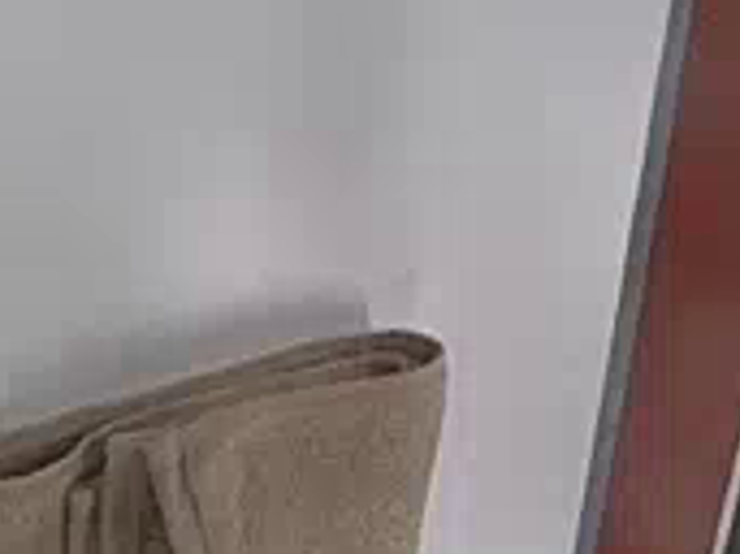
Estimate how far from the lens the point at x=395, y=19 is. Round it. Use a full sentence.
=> The point at x=395, y=19 sits 39cm from the camera.
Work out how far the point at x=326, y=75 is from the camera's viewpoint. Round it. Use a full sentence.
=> Along the camera's viewing axis, the point at x=326, y=75 is 37cm out.
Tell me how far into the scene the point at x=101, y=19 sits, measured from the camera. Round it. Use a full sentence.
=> From the lens, the point at x=101, y=19 is about 29cm away.
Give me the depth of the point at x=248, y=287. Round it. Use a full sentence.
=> The distance from the camera to the point at x=248, y=287 comes out to 38cm.
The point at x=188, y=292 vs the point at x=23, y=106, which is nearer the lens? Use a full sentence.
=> The point at x=188, y=292 and the point at x=23, y=106 differ in depth, and the closer of them is the point at x=23, y=106.
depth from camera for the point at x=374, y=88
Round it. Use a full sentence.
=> From the lens, the point at x=374, y=88 is about 39cm away.
